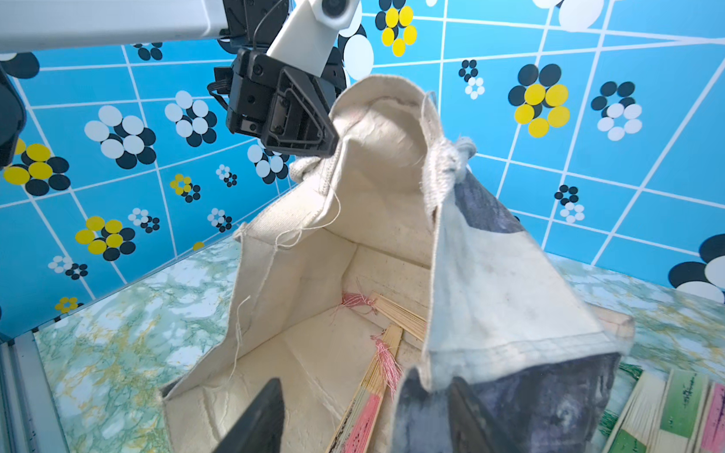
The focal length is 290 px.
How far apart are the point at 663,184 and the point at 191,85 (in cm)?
90.6

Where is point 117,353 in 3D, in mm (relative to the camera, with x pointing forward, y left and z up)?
(440, 383, -185)

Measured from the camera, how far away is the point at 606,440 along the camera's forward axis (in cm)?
31.8

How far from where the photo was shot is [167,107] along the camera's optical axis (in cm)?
61.1

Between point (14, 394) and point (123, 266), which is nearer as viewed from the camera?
point (14, 394)

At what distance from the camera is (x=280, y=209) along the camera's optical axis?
235 millimetres

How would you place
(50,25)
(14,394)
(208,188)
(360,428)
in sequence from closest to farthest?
1. (50,25)
2. (360,428)
3. (14,394)
4. (208,188)

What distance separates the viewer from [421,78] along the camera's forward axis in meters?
0.626

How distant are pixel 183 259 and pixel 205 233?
111mm

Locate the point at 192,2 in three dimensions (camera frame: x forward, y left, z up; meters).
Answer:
(0.249, 0.148, 0.181)

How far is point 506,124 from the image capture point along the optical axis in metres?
0.570

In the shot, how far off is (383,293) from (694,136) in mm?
505

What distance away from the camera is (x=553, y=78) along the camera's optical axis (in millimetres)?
503

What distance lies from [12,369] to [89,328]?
0.094 metres

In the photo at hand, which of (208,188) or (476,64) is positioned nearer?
(476,64)

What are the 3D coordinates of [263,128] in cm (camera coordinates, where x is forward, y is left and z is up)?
(26.3, 9.0, 8.4)

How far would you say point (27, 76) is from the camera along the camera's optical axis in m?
0.448

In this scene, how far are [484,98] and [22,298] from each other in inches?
36.29

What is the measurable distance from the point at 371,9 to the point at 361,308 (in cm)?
57.9

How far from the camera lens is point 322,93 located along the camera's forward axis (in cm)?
25.1

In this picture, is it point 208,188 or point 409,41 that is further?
point 208,188

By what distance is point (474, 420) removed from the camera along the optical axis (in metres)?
0.075

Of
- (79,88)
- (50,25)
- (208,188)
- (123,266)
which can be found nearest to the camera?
(50,25)
